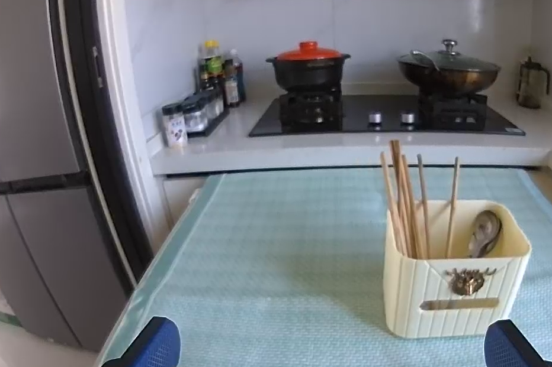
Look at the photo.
Q: Not the length, the width: how wide is the red-lidded pot in centimeters?
A: Roughly 20.1 cm.
Q: How far into the scene is the fridge, counting from the camera in centimeters?
A: About 83.4 cm from the camera.
Q: Which lies at the greater depth: the red-lidded pot or the metal spoon at <485, 235>?
A: It's the red-lidded pot.
